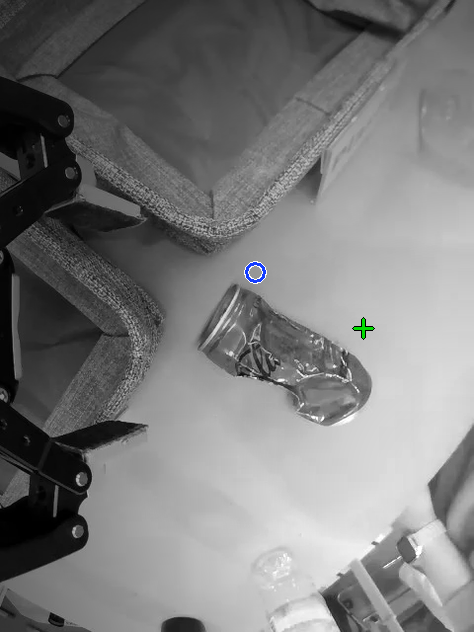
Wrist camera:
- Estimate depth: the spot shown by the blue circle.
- 26.2 centimeters.
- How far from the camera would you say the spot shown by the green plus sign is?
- 28.0 centimeters.
